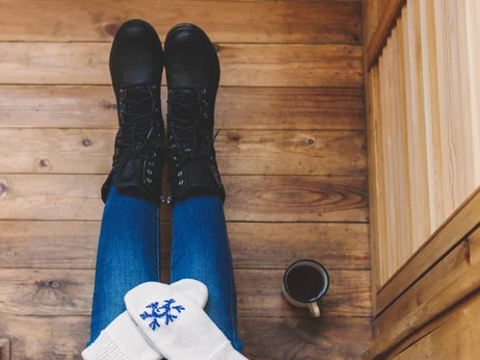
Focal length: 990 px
**Question:** Determine the physical width of the pair of black boots.
**Answer:** Around 0.6 feet

**Question:** The mitten with blue snowflake design @ (188, 338) or the black leather boot @ (138, 111), farther from camera?
**Answer:** The black leather boot

**Question:** In this image, is the metal mug narrower than 0.2 feet?
**Answer:** No

